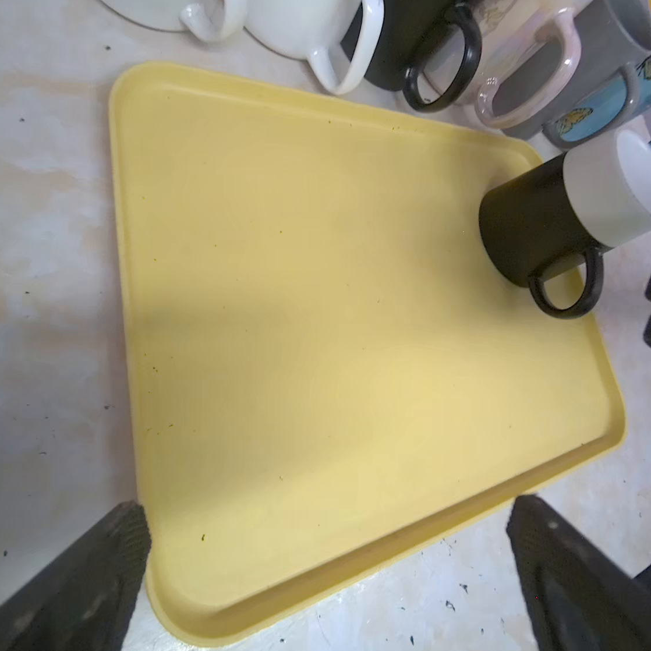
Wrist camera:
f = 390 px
### To line up with the yellow tray at pixel (361, 390), should the gripper slide right or left?
right

### Which way in the frame, right or left, does the black mug at pixel (431, 0) need to be nudged to align with the gripper?
left

### In the wrist camera image, does the grey mug at pixel (613, 21) need to be moved right or left to be at the yellow tray at pixel (361, 390)?
left

### Would a 10 cm advance along the gripper axis leave the fingertips short of the level of the grey mug at pixel (613, 21)?
Yes.

### which way does the black mug at pixel (431, 0) move in the image to get to the yellow tray at pixel (361, 390), up or down?
down

